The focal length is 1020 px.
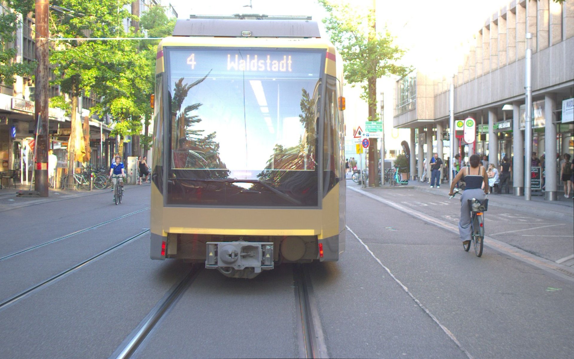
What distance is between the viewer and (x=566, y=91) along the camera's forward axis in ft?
118

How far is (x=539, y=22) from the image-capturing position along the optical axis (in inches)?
1496

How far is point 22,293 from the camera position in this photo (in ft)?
38.9

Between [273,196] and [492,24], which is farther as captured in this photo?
[492,24]

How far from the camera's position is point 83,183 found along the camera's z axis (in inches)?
1824

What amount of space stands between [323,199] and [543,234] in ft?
38.0

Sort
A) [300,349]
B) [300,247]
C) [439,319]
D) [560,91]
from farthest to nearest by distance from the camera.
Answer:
[560,91] > [300,247] > [439,319] > [300,349]

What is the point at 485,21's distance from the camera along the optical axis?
158 ft

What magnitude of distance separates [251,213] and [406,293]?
7.05 ft

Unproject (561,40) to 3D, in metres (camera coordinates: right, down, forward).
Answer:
(9.35, -4.54, 34.67)

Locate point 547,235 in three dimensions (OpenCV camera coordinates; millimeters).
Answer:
(5569, 1253, 21706)

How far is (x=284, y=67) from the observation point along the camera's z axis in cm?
1200

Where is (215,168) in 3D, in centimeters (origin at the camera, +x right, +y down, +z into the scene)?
(-93, -9, 1373)

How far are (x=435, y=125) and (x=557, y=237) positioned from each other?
159ft

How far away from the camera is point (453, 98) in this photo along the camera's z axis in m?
58.2

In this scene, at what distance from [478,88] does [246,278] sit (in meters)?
39.9

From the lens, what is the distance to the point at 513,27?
141ft

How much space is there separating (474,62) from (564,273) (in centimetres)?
3775

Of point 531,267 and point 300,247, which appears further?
point 531,267

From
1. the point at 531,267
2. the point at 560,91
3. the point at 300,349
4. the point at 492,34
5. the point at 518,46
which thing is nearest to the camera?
the point at 300,349

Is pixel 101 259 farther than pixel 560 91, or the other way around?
pixel 560 91

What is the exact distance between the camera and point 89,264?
15149 millimetres

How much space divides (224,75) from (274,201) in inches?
65.1
